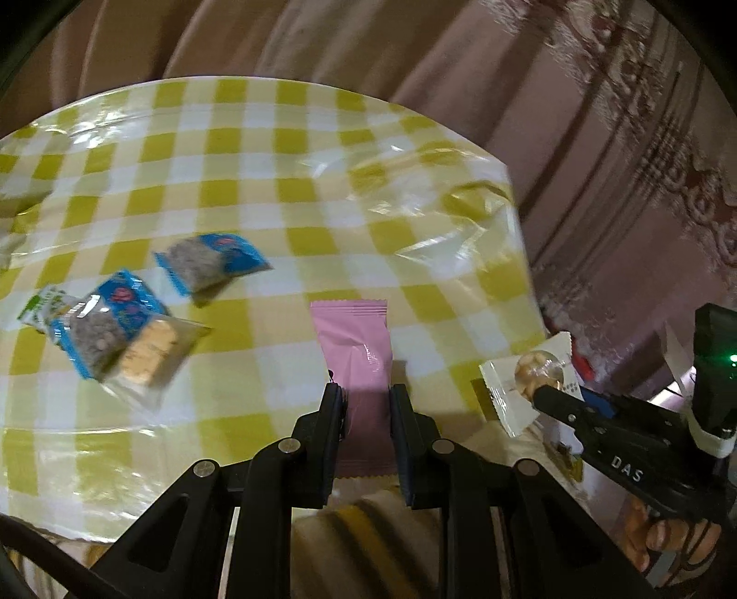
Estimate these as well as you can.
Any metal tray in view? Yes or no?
No
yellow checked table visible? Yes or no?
Yes
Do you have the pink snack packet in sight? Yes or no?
Yes
